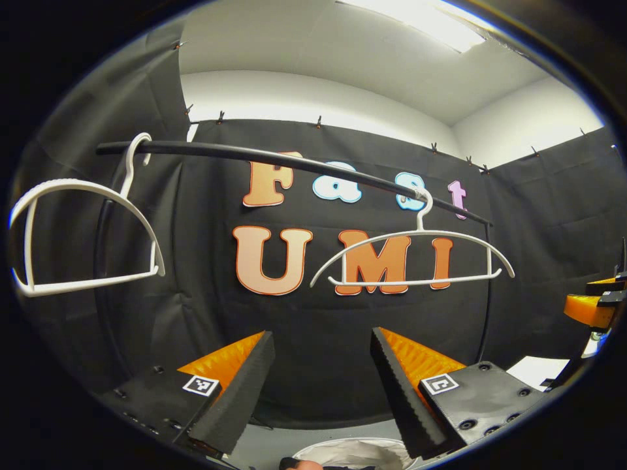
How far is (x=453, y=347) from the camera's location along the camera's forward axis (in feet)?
2.534

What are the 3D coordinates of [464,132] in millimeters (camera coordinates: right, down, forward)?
(1757, -1395, 1688)

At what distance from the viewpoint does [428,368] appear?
0.075 metres

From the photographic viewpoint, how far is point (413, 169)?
1014 millimetres

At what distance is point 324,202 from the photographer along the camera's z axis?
92.0 cm

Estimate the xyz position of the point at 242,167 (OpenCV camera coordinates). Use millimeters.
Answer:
(-337, -362, 903)

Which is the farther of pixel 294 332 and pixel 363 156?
pixel 363 156

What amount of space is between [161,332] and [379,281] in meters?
0.947

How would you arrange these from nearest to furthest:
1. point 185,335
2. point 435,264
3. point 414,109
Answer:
point 185,335, point 435,264, point 414,109

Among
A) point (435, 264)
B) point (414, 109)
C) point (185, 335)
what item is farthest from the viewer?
point (414, 109)

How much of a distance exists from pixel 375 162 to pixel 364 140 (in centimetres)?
17.7

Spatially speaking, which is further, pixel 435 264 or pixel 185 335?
pixel 435 264

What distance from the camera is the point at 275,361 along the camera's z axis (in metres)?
0.731

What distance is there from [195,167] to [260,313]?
2.741 ft

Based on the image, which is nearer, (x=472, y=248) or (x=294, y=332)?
(x=294, y=332)

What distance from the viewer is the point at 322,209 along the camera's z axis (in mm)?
911

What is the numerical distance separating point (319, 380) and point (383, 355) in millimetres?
895

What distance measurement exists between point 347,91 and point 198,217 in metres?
1.708

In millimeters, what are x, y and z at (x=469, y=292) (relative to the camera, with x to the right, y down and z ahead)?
(823, 342, 839)

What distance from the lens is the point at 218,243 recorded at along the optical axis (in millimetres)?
840

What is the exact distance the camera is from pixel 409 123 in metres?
1.557

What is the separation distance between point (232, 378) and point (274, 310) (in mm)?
773

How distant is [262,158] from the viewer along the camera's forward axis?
22.5 centimetres
